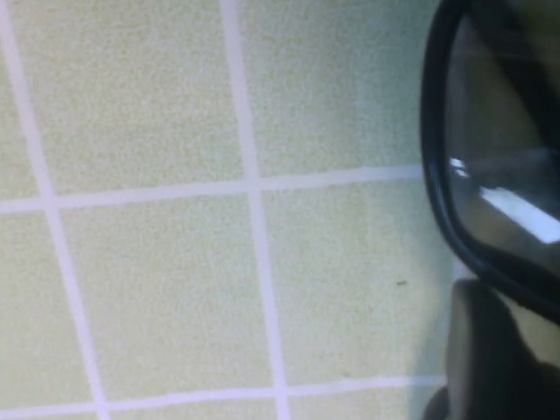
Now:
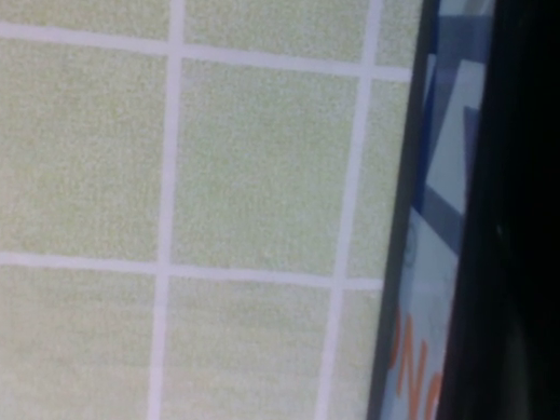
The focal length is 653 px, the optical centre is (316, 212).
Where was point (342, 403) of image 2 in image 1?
out of view
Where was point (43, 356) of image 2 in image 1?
out of view
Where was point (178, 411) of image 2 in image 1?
out of view
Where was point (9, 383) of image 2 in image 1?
out of view
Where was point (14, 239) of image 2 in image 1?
out of view
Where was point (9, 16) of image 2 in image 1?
out of view
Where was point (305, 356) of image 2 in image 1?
out of view
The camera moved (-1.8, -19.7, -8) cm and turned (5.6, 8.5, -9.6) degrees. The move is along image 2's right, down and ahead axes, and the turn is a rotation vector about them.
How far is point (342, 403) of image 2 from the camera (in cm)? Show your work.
In image 1: out of view, so can't triangulate
Depth by eye ≈ 16.3 cm
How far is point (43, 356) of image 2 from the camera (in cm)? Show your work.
In image 1: out of view, so can't triangulate
Depth by eye ≈ 15.3 cm
